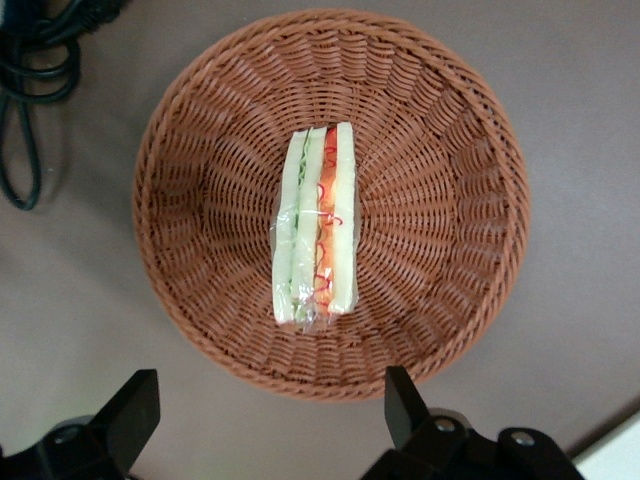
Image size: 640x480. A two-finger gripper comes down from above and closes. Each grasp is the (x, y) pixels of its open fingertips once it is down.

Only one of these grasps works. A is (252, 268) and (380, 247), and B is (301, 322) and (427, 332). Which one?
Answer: A

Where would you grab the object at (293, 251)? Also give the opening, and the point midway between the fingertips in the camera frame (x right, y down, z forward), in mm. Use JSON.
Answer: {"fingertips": [[263, 258], [366, 250]], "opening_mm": 67, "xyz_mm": [-6, 6, 248]}

